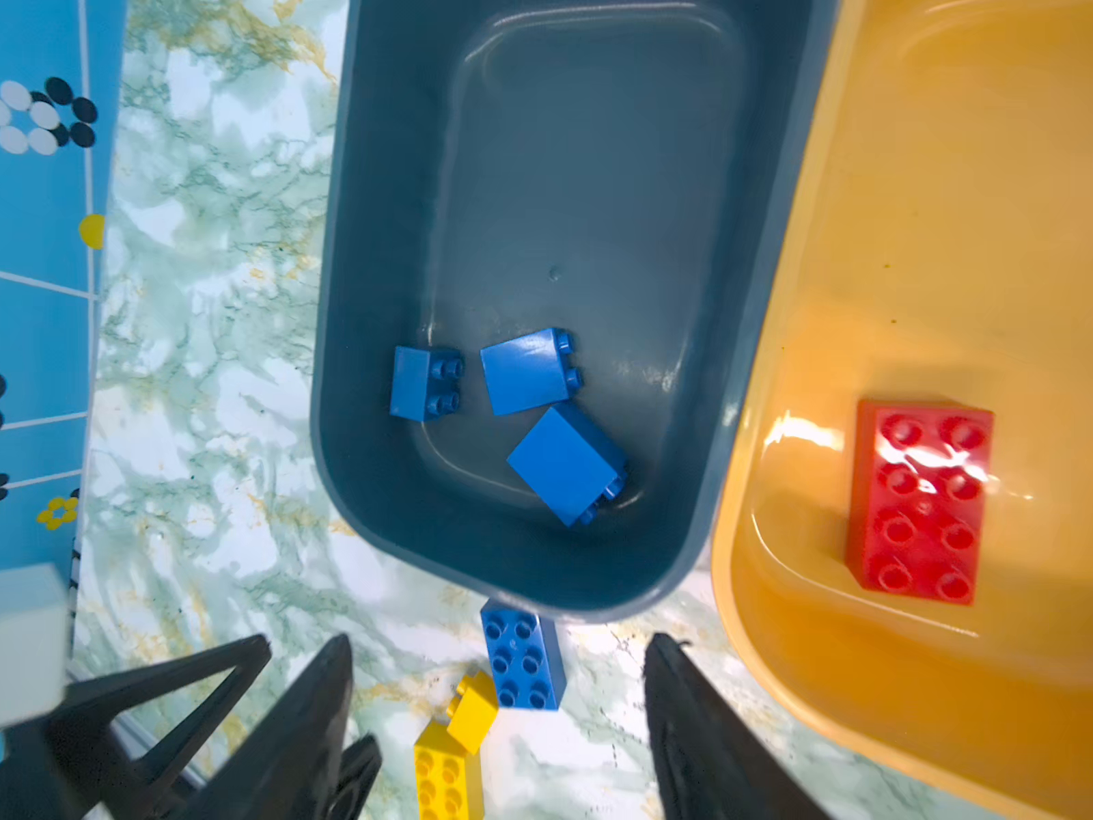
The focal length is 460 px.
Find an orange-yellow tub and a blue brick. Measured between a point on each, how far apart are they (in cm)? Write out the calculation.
Orange-yellow tub: pixel (944, 292), depth ~ 16.6 cm
Blue brick: pixel (529, 374), depth ~ 21.0 cm
Gap in the image plane ~ 14.8 cm
Depth gap = 21.0 - 16.6 = 4.4 cm
Total distance = sqrt(gap in the image plane**2 + depth gap**2) = sqrt(14.8**2 + 4.4**2) = 15.4 cm
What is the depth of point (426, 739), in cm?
25.2
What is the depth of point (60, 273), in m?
0.390
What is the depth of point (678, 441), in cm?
19.2
